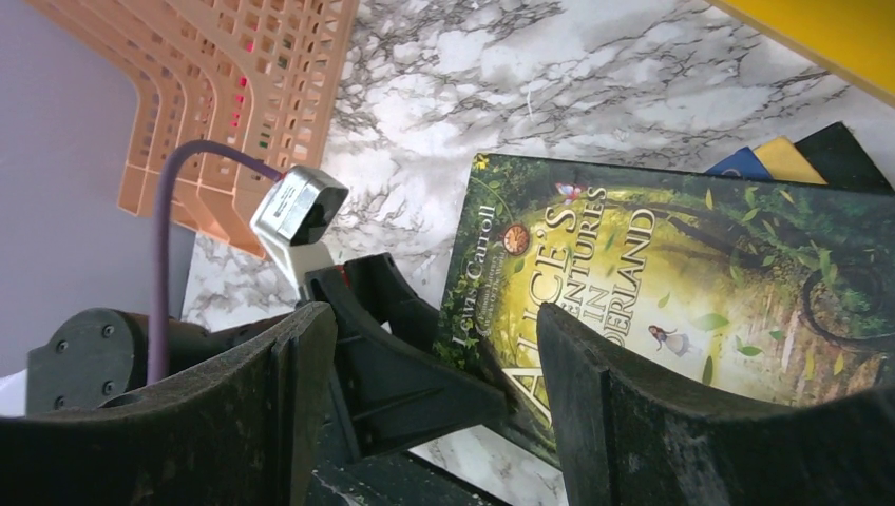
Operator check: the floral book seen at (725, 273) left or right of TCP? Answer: The answer is right.
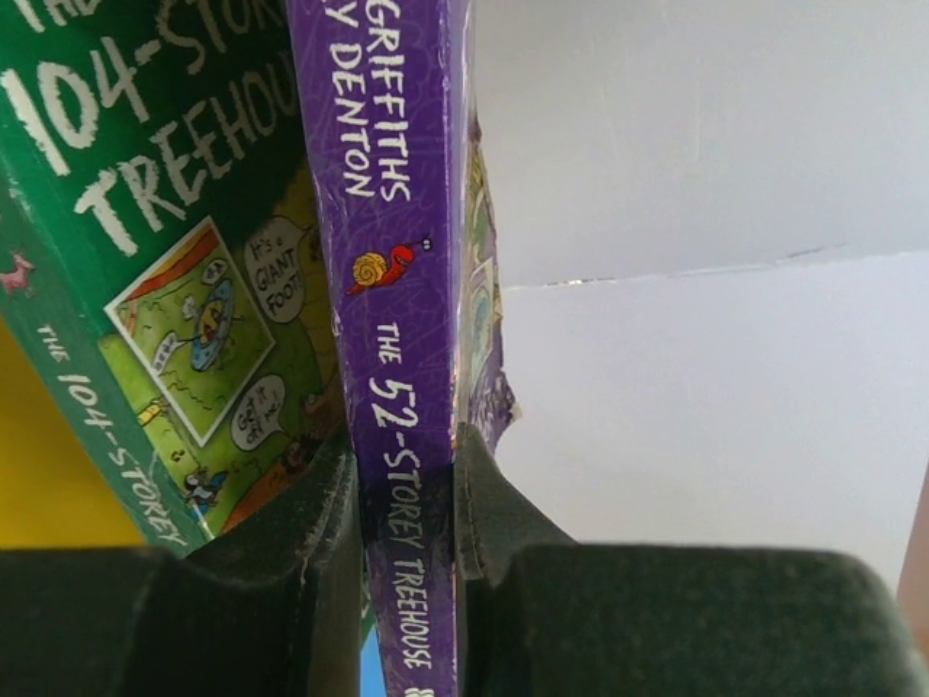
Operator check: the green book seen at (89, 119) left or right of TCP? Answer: The answer is left.
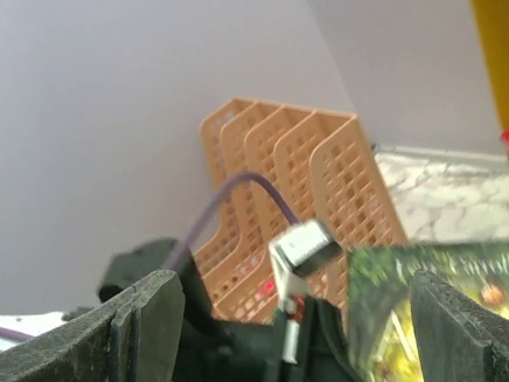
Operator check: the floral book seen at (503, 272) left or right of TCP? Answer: The answer is right.
